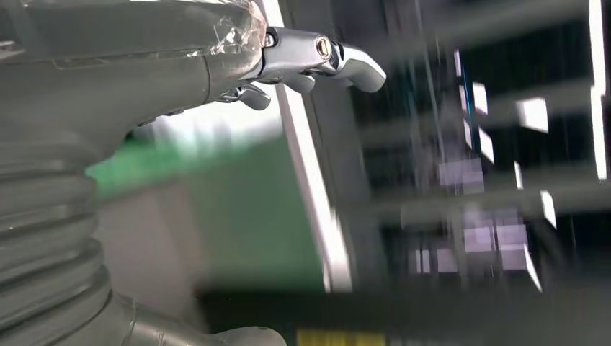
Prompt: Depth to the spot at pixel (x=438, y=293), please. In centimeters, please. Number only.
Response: 25.4

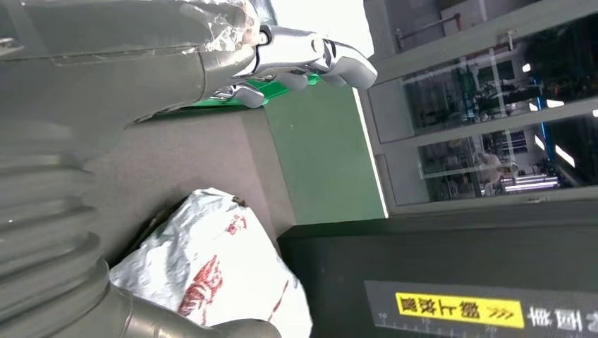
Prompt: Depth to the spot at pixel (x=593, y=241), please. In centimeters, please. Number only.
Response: 18.8

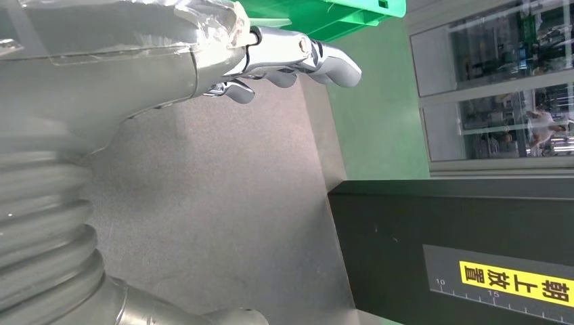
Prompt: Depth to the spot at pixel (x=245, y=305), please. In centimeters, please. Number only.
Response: 22.6

